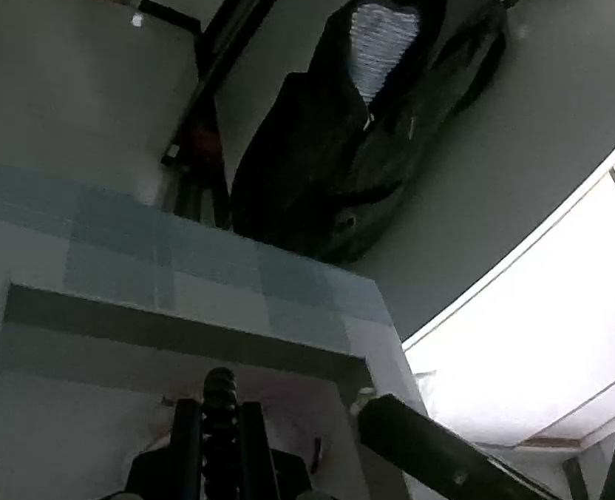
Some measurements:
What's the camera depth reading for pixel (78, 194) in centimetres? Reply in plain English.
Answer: Roughly 26.4 centimeters from the viewpoint.
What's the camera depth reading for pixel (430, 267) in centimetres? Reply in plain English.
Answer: Roughly 51.8 centimeters from the viewpoint.
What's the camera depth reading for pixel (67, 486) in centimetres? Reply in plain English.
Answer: Roughly 14.1 centimeters from the viewpoint.
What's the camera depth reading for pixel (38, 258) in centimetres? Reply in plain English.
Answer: Roughly 21.1 centimeters from the viewpoint.
